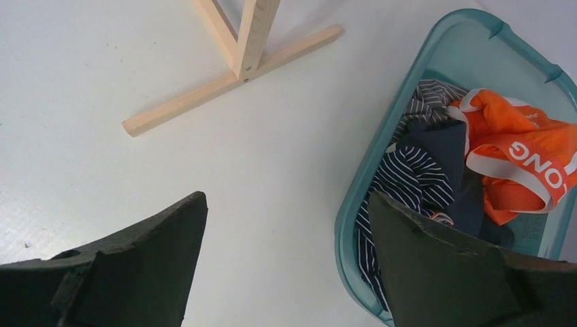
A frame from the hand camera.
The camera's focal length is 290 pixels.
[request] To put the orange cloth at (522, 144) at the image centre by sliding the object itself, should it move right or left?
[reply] left
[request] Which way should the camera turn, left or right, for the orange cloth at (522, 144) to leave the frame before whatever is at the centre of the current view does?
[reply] left
